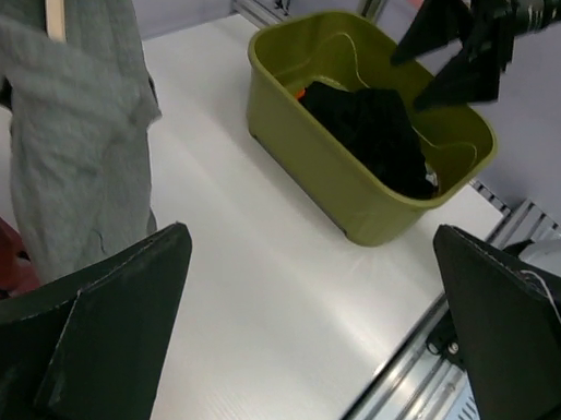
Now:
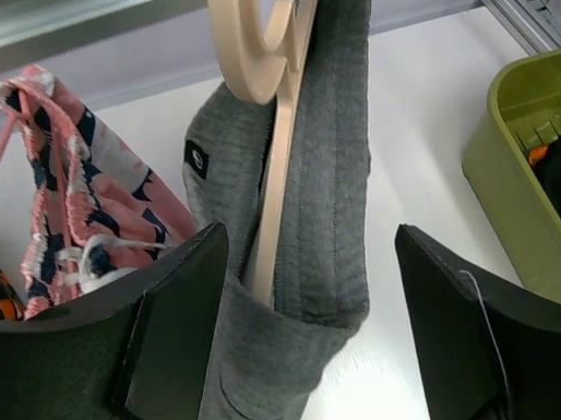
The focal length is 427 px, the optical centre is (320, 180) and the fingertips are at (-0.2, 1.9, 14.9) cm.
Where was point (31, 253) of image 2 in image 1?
out of view
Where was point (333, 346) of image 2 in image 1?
[131, 84]
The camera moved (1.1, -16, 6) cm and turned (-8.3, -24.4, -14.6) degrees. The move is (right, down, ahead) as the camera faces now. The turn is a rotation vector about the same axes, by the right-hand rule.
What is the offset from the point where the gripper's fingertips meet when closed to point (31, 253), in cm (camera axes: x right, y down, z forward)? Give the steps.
Match in image 1: out of view, so can't triangulate
Depth ~ 25.2 cm
Right of the camera ~ -17.3 cm
Down from the camera ~ 4.4 cm
From the fingertips = (right, down, depth) - fingertips = (-17.3, 4.4, 25.2) - (-0.2, 1.9, 14.9) = (-17.1, 2.5, 10.3) cm
Would closing now pinch that exact spot? no
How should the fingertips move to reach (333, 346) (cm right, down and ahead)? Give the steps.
Match in image 1: (131, 84)
Lens distortion: small
With the camera's turn undone = (131, 84) rotated by (8.3, 24.4, 14.6) degrees = (355, 5)
Parallax in y = 5 - 346 = -341 px
Pixels from centre = 5 - 180 = -175 px
Depth = (focal length * move down - pixels from centre * move ahead) / parallax = (427 * (-16) - (-175) * 6) / (-341) = (-6832 - (-1050)) / (-341) = -5782 / (-341) = 17.0 cm
Right of the camera = (x - centre x) * depth / focal length = (333 - 320) * 17.0 / 427 = 0.5 cm
Down from the camera = (y - centre y) * depth / focal length = (346 - 180) * 17.0 / 427 = 6.6 cm
From the fingertips = (right, down, depth) - fingertips = (0.5, 6.6, 17.0) - (-0.2, 1.9, 14.9) = (0.7, 4.7, 2.1) cm
Would closing now pinch that exact spot? no
